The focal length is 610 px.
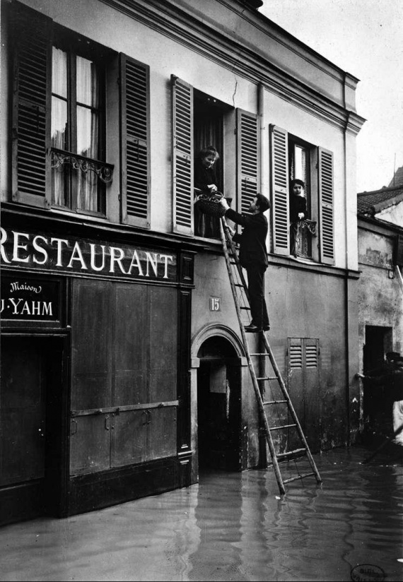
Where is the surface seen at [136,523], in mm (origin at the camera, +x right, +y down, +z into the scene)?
(-736, 2622, 6879)

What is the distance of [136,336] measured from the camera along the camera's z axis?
318 inches

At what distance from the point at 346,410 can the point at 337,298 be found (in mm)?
2269

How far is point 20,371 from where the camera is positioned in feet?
22.9

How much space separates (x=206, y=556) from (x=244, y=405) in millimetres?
4120

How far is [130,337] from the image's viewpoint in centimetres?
798

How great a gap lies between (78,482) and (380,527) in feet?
11.6

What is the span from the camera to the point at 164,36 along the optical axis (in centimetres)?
875

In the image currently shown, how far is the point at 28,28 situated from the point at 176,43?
104 inches

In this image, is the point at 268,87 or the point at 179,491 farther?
the point at 268,87

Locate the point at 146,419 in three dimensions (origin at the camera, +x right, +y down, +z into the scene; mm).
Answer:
(-729, 1717, 8133)

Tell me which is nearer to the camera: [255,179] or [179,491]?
[179,491]

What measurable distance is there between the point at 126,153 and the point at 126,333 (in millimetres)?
2393

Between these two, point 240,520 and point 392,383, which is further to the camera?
point 392,383

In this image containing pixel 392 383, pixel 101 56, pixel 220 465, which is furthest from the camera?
pixel 392 383

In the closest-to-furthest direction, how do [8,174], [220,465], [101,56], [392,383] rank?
[8,174]
[101,56]
[220,465]
[392,383]

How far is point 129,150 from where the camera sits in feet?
26.9

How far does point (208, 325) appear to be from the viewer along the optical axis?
9219 mm

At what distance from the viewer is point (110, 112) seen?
815 centimetres

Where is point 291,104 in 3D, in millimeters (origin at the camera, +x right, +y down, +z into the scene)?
(1672, -3455, 11336)

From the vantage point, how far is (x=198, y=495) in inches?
323

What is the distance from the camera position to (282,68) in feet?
36.2

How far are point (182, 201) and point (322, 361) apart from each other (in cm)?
463
